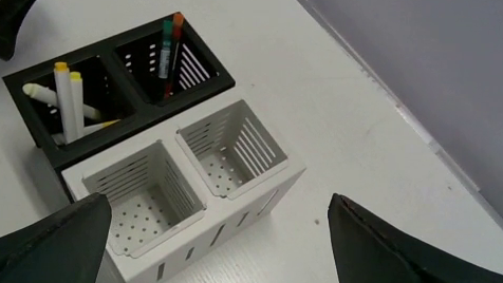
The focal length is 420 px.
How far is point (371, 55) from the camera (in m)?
0.65
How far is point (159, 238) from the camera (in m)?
0.33
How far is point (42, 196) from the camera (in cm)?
45.6
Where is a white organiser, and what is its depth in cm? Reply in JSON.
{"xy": [201, 174], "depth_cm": 36.0}
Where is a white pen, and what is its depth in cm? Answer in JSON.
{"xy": [37, 92], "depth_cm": 37.2}
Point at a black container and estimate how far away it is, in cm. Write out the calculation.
Position in the image: (116, 65)
Opposite edges: (28, 127), (201, 40)
Span in pixels = √((201 − 28)² + (127 − 40)²) = 194 px
Real span ≈ 18.5 cm
Distance = focal length × real span ÷ span in pixels = 420 × 18.5 ÷ 194 = 40.1 cm
